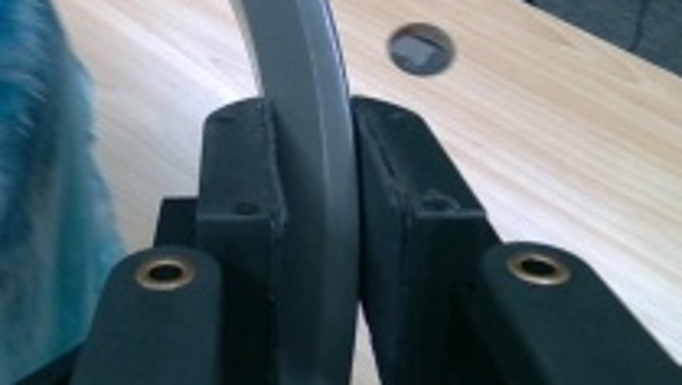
**Estimate the camera's range to the spot at pixel (66,21).**
52.7 centimetres.

**Estimate the camera's range to the spot at pixel (438,99).**
51.7 centimetres.

**Estimate the camera's range to the spot at pixel (412,376).**
8.5 centimetres.

**Estimate the camera's range to the spot at pixel (540,187).**
49.3 centimetres.

